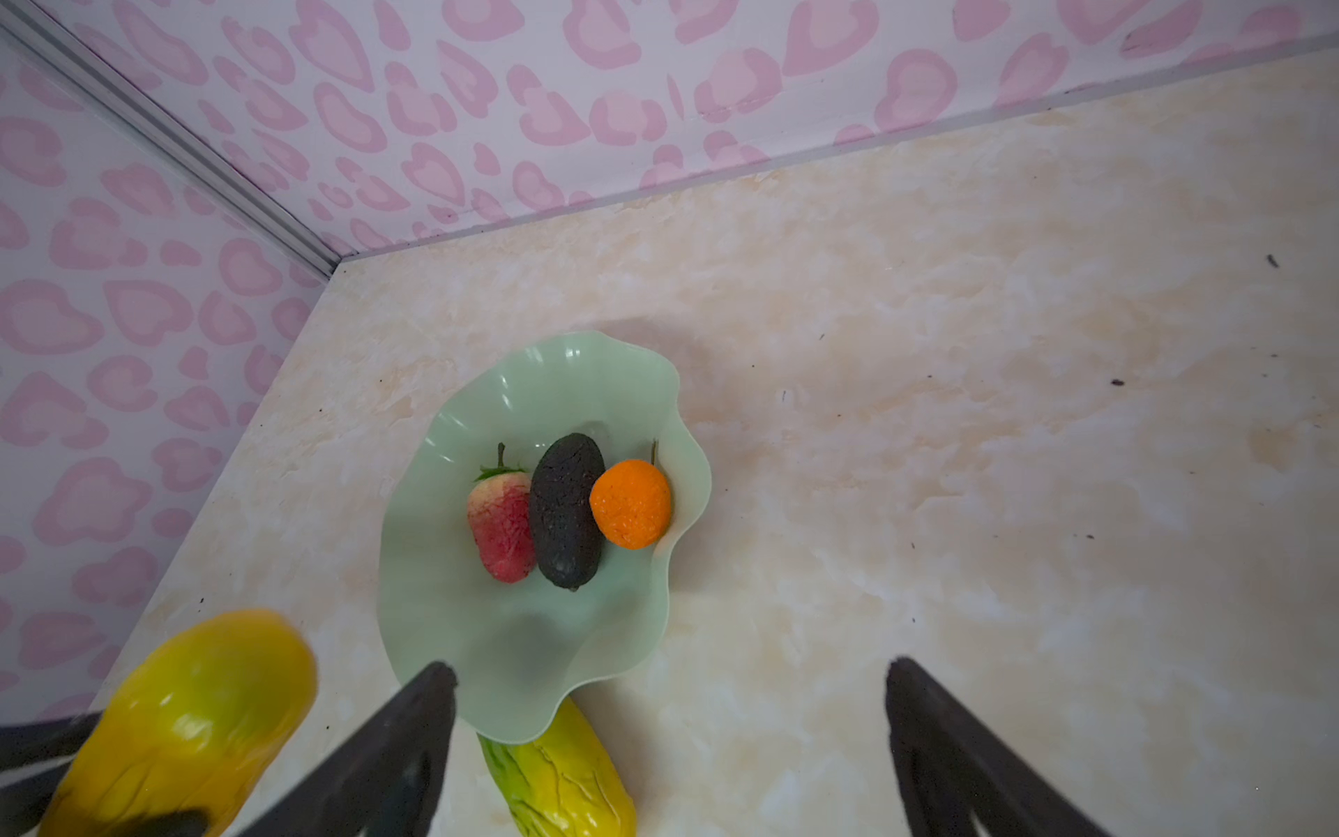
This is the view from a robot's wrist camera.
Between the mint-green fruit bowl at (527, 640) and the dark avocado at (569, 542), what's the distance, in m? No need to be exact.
0.07 m
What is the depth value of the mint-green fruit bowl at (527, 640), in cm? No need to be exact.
29 cm
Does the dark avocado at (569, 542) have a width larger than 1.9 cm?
yes
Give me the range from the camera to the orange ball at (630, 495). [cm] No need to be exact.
27 cm
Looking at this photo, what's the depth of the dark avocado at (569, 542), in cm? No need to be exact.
28 cm
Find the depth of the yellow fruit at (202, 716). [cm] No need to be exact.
13 cm
